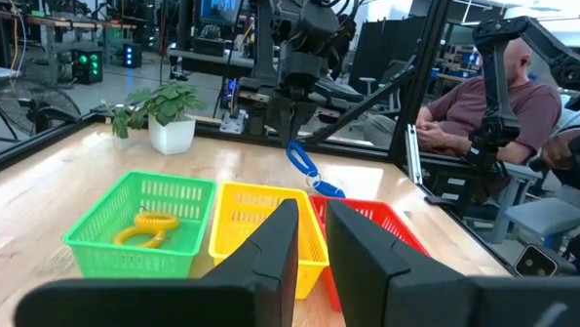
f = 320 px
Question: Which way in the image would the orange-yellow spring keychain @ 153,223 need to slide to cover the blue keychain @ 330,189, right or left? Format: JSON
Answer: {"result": "right"}

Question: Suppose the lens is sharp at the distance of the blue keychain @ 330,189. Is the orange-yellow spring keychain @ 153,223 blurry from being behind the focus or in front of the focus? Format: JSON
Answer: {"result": "in front of the focus"}

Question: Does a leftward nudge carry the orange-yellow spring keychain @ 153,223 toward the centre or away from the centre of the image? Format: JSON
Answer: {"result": "away from the centre"}

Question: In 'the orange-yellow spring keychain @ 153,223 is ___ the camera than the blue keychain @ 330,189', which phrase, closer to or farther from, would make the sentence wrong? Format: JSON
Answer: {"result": "farther from"}

